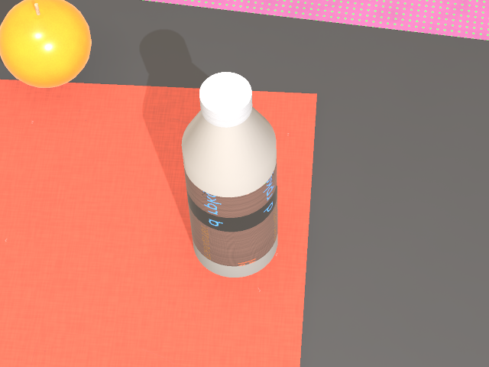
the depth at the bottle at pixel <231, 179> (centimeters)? 80 cm
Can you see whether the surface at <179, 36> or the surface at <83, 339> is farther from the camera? The surface at <179, 36>
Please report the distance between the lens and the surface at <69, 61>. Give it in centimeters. 95 cm
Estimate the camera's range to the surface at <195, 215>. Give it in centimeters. 85 cm
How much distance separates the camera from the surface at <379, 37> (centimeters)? 101 cm
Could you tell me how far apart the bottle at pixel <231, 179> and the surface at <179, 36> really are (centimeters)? 24 cm
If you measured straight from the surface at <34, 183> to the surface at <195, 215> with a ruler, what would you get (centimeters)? 15 cm
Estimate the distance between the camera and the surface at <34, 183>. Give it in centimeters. 94 cm
